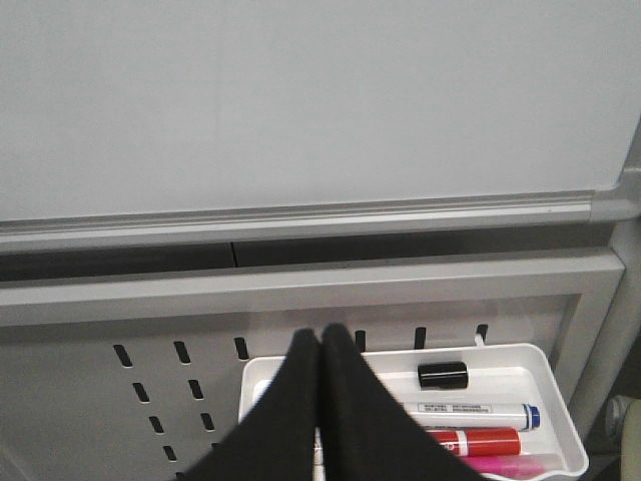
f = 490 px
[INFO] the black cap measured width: 18 millimetres
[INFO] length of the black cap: 34 millimetres
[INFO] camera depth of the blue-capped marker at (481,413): 311 millimetres
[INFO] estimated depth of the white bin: 333 millimetres
